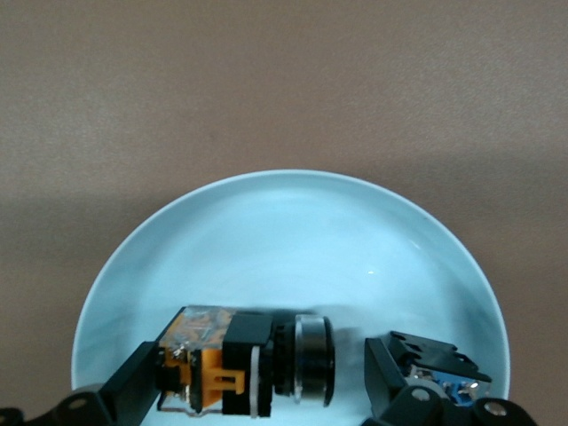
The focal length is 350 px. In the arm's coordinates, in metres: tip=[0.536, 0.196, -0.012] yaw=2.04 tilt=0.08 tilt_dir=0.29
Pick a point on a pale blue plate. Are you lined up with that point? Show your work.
Pale blue plate: pixel (330, 244)
Where the gripper would land: (265, 346)
Gap right in the image ≈ 0.030 m
Gap up in the image ≈ 0.051 m
Image right, in the arm's axes = (cos(yaw), sin(yaw)) = (cos(2.04), sin(2.04)) = (-0.452, 0.892)
Image up, in the arm's axes = (-sin(yaw), cos(yaw)) = (-0.892, -0.452)
Move = gap right × image right + gap up × image up = 0.030 × (-0.452, 0.892) + 0.051 × (-0.892, -0.452) = (-0.059, 0.004) m
Goal = tip + move = (0.536, 0.196) + (-0.059, 0.004) = (0.477, 0.200) m
Length of the move = √((-0.059)² + 0.004²) = 0.059 m
Lined up (within 0.02 m)? 0.059 ≥ 0.02, so no
